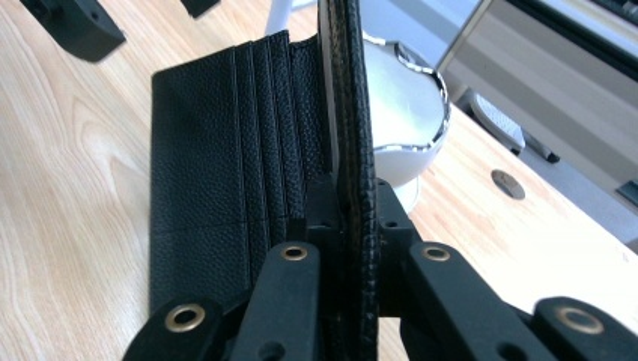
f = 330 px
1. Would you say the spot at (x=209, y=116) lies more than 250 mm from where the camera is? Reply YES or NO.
NO
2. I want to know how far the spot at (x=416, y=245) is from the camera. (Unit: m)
Depth: 0.075 m.
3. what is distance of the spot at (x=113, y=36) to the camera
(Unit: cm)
The camera is 12.2 cm from the spot at (x=113, y=36).
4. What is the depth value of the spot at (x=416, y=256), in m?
0.071 m from the camera.
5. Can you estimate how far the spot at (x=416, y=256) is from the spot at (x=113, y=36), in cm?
~13.1 cm
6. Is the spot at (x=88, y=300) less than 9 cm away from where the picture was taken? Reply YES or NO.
NO
